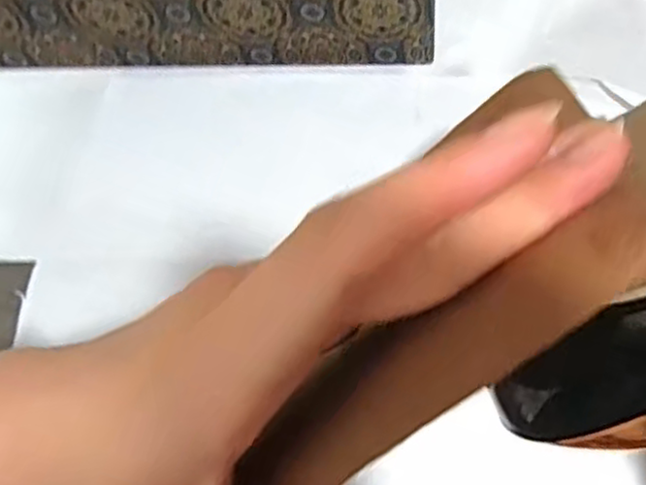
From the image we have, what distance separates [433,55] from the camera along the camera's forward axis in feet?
1.734

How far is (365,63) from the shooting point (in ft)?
1.756

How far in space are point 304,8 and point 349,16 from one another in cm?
3.2

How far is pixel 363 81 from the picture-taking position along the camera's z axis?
1.798 feet

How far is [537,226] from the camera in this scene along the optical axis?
15.1 centimetres

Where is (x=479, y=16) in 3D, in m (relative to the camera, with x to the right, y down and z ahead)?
(0.125, -0.181, 0.538)

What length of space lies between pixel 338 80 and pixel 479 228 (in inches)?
16.53

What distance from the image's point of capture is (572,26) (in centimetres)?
51.9

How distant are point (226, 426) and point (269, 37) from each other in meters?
0.417

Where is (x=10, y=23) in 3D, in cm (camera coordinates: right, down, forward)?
(-21.5, -15.6, 52.9)

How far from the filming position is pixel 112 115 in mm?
566

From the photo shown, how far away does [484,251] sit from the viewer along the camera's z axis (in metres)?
0.154

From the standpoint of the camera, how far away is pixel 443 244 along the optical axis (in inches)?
6.03

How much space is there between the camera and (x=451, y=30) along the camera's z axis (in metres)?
0.538

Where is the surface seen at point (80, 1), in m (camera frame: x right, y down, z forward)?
(-0.161, -0.166, 0.503)
